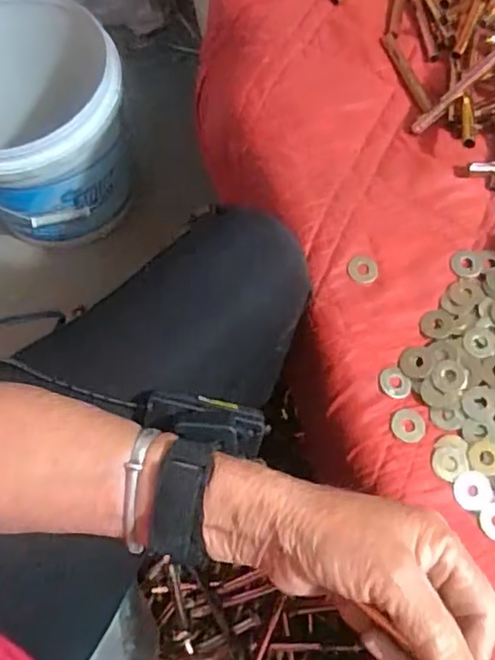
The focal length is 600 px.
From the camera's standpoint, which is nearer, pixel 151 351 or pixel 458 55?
pixel 151 351

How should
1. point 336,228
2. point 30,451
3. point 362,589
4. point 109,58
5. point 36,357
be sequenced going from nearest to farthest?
point 362,589 → point 30,451 → point 36,357 → point 336,228 → point 109,58

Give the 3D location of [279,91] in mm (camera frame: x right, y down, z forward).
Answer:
(27, -202, 499)

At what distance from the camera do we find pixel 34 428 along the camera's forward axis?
32.5 centimetres

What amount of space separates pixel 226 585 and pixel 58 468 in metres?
0.313

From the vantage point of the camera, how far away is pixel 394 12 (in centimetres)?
52.5

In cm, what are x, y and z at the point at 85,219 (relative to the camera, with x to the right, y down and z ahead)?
(-22.5, -15.4, 83.0)

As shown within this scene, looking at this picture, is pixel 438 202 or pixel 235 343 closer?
pixel 235 343

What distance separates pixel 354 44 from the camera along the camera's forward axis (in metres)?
0.515

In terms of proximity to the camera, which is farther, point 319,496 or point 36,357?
point 36,357

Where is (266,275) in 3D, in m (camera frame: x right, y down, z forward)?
(0.012, -0.035, 0.383)

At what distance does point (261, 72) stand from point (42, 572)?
427mm

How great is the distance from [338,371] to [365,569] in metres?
0.158

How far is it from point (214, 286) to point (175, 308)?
0.029 m

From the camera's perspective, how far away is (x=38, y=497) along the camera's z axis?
1.050ft

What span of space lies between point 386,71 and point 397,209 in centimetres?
13.5

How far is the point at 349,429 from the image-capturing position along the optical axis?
403mm

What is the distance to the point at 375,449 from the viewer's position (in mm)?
395

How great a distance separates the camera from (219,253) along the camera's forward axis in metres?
0.391

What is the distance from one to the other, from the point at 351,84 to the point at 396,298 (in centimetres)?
19.9

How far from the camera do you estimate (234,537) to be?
1.032ft

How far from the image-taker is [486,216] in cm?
44.7

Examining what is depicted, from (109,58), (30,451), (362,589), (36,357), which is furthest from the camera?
(109,58)
